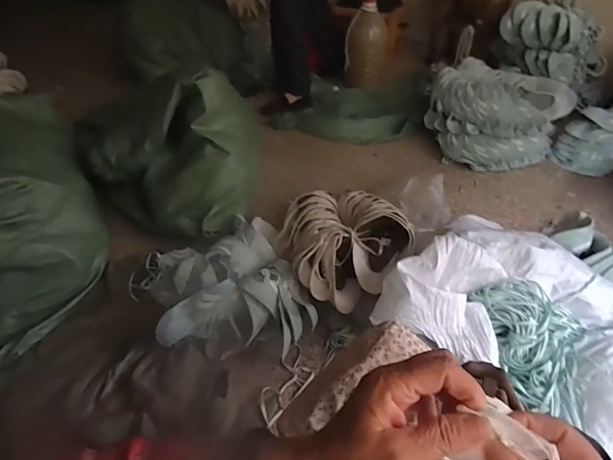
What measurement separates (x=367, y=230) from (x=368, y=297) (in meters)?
0.19

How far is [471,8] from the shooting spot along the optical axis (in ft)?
6.46

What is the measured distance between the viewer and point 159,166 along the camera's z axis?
4.079 feet

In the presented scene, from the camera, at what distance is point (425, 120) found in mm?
1574

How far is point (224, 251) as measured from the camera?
1028mm

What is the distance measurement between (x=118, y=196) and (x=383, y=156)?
3.116ft

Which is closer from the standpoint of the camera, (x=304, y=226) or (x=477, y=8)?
(x=304, y=226)

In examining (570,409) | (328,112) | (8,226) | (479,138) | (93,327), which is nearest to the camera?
(570,409)

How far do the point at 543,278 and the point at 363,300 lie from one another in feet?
1.40

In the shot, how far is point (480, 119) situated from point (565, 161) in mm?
390

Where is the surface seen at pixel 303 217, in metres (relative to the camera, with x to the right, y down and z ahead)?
(-0.006, -0.039, 1.174)

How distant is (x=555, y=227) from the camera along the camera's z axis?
48.71 inches

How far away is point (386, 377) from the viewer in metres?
0.25

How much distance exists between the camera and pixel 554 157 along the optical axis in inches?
58.84

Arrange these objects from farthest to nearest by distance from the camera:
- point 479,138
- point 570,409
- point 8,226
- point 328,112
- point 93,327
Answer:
point 328,112 > point 479,138 > point 93,327 > point 8,226 > point 570,409

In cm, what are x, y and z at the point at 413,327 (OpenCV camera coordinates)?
(21.6, 19.4, 76.6)

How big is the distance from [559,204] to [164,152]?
4.452ft

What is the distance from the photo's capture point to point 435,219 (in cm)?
115.2

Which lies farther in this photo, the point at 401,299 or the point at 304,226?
the point at 304,226

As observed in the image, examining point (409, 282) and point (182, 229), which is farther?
point (182, 229)

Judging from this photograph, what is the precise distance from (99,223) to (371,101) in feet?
4.23

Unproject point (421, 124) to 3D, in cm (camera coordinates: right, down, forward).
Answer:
(48.5, -44.3, 160.5)

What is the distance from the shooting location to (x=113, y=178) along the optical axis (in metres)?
1.27
